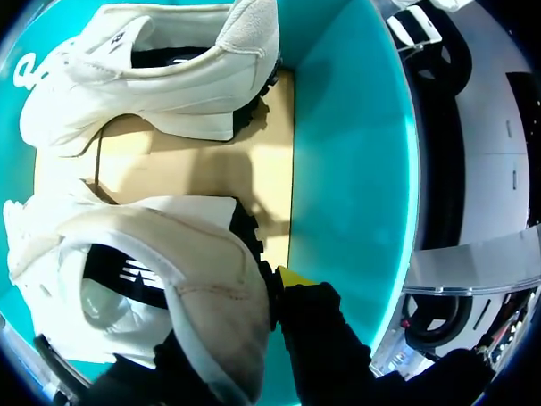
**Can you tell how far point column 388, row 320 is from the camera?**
Roughly 2.8 inches from the viewpoint.

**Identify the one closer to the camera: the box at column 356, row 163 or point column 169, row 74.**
point column 169, row 74

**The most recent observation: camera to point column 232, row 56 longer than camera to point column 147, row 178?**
no

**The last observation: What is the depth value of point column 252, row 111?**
Somewhere near 6.9 inches.

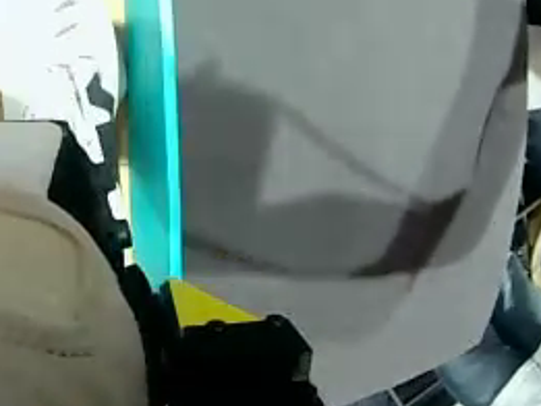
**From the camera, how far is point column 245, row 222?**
Roughly 18.7 inches from the viewpoint.

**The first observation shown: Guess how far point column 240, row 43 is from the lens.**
I'd estimate 2.6 inches.

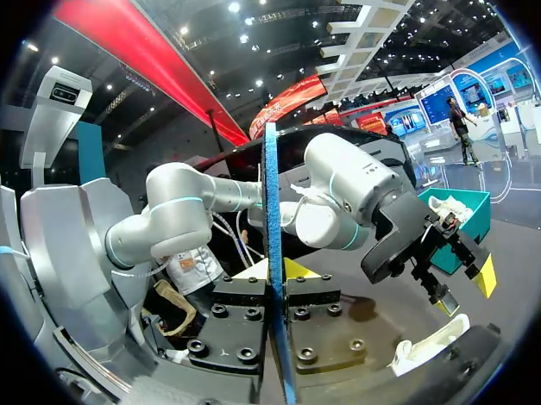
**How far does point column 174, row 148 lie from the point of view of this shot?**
I'd estimate 232.0 inches.

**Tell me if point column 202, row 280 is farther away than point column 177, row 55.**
no

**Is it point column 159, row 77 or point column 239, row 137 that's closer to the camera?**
Point column 159, row 77 is closer.

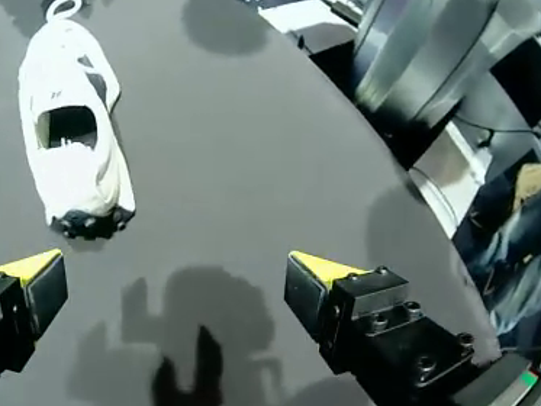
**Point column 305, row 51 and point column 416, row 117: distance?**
14.0 inches

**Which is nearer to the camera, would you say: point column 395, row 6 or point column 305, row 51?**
Point column 395, row 6 is the nearer one.

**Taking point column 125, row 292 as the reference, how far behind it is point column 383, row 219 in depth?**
4.4 inches behind.

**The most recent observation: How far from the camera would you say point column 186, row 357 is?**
The camera is 9.9 inches from point column 186, row 357.

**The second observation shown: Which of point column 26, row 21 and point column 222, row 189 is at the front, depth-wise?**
Point column 26, row 21 sits closer.

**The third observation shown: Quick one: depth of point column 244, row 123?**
Roughly 271.2 inches from the viewpoint.

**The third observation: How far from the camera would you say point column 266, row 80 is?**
About 227.7 inches.

